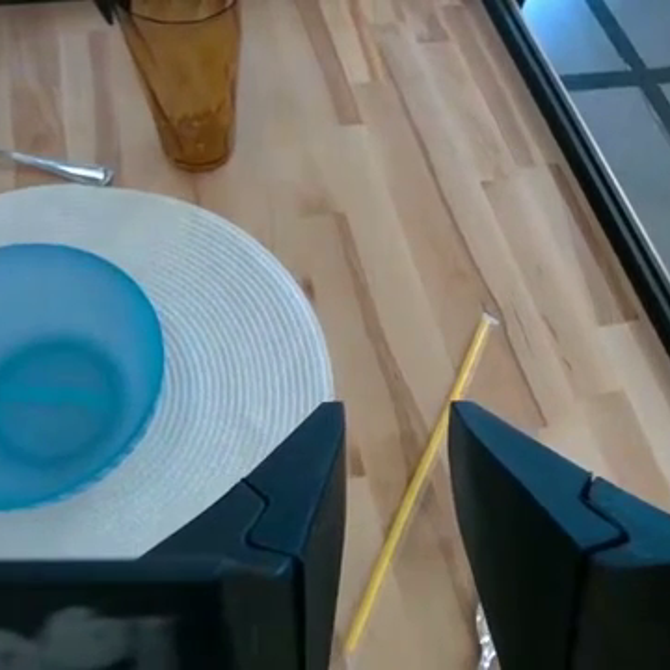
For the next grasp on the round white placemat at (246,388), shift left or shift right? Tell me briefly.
I'm going with left.

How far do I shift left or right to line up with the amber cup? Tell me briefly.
I'd say 12.2 centimetres left.

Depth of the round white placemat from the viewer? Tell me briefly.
About 44.2 centimetres from the camera.

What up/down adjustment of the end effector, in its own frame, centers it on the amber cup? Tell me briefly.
A correction of 10.0 centimetres up.

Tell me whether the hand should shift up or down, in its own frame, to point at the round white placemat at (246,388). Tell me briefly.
Move the gripper down.

